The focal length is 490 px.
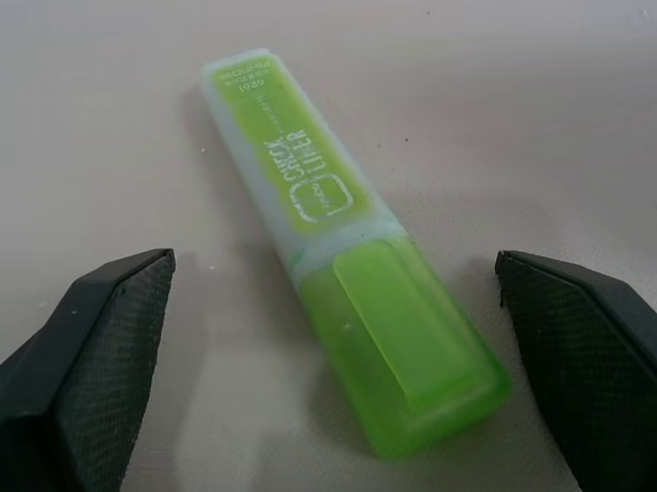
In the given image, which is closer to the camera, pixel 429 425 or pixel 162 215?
pixel 429 425

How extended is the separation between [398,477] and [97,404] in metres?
0.049

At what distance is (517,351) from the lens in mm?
96

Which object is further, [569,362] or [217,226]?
[217,226]

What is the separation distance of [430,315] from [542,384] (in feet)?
0.069

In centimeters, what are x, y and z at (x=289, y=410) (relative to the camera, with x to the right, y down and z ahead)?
(-0.7, 3.0, 8.8)

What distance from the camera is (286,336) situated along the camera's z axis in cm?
9.7

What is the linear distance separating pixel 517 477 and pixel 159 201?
9.7 cm

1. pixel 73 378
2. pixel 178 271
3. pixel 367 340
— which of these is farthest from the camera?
pixel 178 271

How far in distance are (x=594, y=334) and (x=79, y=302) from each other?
0.074 m

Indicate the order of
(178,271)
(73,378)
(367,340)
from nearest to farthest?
1. (73,378)
2. (367,340)
3. (178,271)

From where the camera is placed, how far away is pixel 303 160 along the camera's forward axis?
106 mm

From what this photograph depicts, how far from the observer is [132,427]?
0.246 feet

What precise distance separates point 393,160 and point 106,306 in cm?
8.1

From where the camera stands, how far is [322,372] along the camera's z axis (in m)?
0.093

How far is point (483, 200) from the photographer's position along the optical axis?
11.6cm

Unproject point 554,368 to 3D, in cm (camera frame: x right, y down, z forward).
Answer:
(3.6, 1.9, 7.9)

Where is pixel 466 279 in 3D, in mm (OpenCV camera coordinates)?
(29, 7, 105)

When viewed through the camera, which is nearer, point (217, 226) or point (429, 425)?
point (429, 425)

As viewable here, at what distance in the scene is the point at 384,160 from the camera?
125mm

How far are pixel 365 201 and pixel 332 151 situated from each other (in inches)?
0.66

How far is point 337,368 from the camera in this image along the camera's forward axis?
0.272 ft

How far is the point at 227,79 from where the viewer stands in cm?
12.5
